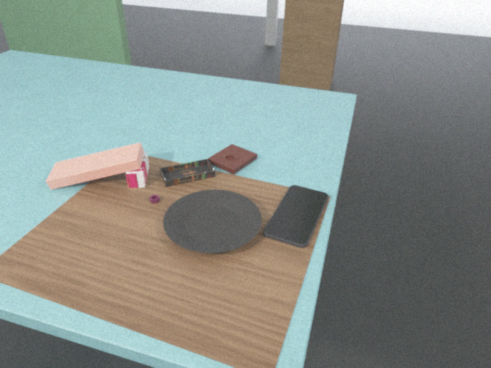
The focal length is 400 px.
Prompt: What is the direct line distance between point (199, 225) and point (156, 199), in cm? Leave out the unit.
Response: 10.8

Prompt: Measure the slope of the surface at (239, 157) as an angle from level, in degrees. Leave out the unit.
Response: 0

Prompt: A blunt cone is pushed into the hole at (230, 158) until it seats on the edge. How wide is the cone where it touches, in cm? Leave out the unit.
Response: 2.0

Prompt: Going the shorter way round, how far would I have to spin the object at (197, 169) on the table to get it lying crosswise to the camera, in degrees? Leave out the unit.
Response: 23

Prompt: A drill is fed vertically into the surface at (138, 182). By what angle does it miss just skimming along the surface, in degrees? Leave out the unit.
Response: 0

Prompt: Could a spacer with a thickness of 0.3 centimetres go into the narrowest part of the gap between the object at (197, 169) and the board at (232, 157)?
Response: yes

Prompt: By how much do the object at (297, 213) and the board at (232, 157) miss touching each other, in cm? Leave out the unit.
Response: 11.7

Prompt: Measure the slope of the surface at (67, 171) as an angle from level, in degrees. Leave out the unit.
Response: 13

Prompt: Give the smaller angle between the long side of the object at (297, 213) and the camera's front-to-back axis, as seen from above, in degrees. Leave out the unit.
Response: 23

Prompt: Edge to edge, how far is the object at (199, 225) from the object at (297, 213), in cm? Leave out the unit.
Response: 1.1

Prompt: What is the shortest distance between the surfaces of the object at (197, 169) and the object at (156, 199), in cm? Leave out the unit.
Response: 3.7

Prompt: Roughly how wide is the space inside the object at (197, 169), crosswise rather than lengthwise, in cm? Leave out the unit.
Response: 4.5

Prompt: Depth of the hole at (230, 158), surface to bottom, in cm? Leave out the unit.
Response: 0.3

